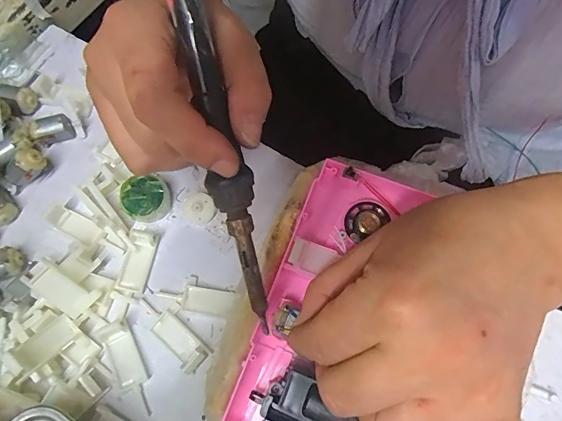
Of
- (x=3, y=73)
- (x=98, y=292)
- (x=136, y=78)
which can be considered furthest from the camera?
(x=3, y=73)

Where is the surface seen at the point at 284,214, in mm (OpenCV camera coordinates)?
(2, 2, 241)

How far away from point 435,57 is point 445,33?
1.5 cm

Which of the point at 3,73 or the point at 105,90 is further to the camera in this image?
the point at 3,73

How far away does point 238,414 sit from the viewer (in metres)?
0.216

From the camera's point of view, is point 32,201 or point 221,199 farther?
point 32,201

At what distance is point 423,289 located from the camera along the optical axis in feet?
0.466

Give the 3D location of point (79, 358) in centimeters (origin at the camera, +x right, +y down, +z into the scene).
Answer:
(-12.8, 9.4, 25.0)

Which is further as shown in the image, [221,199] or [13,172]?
[13,172]

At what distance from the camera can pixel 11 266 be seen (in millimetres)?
258

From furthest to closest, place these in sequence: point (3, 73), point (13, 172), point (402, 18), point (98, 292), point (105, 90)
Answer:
point (3, 73) > point (13, 172) > point (98, 292) > point (402, 18) > point (105, 90)

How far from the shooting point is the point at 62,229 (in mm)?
277

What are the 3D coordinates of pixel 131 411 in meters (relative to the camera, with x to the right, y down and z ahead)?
(-0.092, 0.123, 0.241)

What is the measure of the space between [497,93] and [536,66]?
2.6 centimetres

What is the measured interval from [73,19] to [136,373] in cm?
33.2

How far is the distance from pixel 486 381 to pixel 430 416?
2.4 centimetres

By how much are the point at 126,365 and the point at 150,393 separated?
2.3 centimetres

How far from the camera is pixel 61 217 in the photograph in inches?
10.89

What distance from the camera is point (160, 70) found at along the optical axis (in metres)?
0.151

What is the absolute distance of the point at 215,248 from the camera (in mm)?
277

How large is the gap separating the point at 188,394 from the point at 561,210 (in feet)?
0.735

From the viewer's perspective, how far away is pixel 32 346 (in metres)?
0.231

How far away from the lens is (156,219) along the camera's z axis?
0.928 feet
